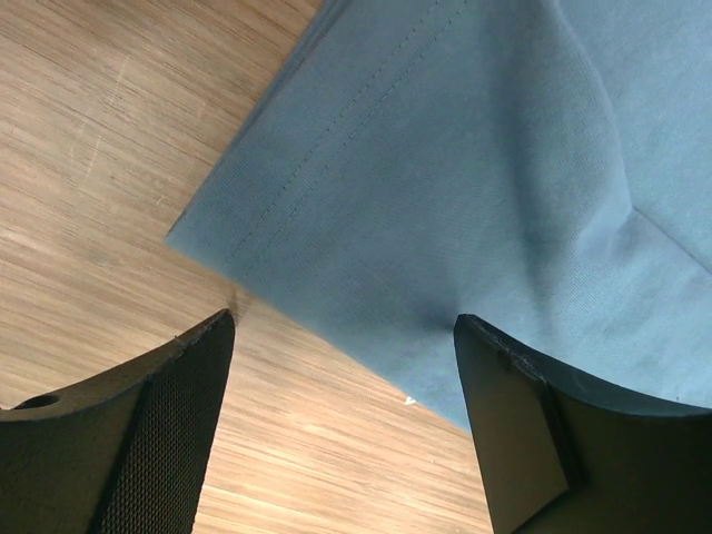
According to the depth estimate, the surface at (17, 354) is 14.8 cm from the camera.
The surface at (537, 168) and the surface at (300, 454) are 14.3 cm apart.
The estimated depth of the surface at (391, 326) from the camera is 15.7 cm.
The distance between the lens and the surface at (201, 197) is 13.3 cm.
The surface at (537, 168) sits 13.5 cm from the camera.
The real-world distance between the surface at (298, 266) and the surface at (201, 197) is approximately 3.7 cm.
